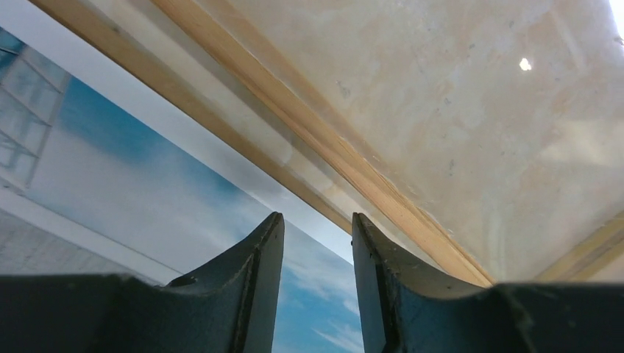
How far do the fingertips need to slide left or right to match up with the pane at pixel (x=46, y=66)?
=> 4.1in to the left
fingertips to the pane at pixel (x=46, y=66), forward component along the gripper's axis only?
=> 1.1in
